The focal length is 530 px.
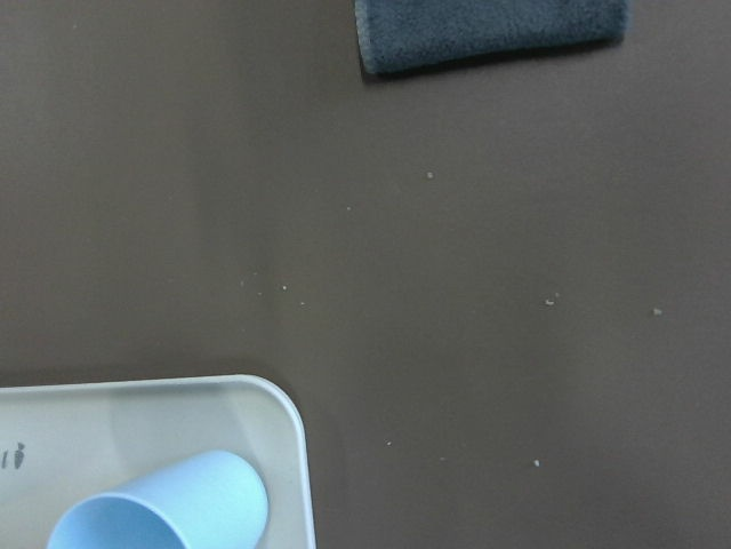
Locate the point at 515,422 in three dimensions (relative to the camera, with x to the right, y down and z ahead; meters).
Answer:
(0.072, 0.073, 0.257)

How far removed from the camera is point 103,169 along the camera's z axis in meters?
0.312

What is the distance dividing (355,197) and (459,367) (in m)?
0.101

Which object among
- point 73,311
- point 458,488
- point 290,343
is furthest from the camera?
point 73,311

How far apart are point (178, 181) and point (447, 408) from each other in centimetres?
19.3

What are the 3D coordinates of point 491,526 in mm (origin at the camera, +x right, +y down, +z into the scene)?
(62, 125, 261)

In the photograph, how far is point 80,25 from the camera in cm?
31.3

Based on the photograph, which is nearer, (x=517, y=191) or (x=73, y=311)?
(x=517, y=191)

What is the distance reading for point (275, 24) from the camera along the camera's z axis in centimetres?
28.3

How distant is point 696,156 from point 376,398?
188mm

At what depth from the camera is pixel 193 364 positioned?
0.983 ft

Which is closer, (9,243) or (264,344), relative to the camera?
(264,344)

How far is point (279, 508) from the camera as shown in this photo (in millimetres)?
288

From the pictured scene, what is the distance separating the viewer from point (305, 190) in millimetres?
281

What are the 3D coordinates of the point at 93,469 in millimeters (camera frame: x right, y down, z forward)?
(-165, 118, 317)

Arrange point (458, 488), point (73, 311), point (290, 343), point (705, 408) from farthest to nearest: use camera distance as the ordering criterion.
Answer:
point (73, 311) > point (290, 343) > point (458, 488) > point (705, 408)

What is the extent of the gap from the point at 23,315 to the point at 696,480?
38.0 centimetres

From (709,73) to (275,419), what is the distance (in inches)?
10.52

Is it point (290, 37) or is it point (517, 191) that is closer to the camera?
point (517, 191)

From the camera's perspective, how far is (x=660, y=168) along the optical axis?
239mm

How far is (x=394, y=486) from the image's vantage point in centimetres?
27.2

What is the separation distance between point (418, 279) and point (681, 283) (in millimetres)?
119

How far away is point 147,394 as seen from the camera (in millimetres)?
306
